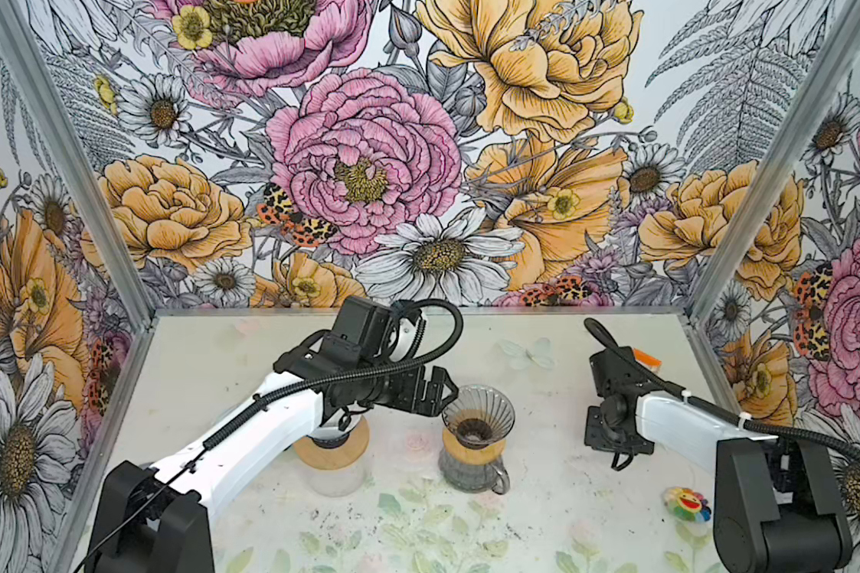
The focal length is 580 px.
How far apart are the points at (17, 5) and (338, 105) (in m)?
0.47
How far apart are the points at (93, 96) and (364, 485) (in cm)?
76.3
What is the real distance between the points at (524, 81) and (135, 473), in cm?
80.6
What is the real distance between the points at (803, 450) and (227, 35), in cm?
90.3
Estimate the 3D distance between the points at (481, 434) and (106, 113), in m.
0.80
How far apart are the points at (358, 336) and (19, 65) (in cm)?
67.2
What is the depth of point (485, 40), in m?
0.87
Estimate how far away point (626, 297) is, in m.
1.26
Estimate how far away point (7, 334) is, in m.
0.84
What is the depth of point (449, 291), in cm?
124.3
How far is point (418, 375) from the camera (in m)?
0.75
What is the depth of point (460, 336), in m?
0.67
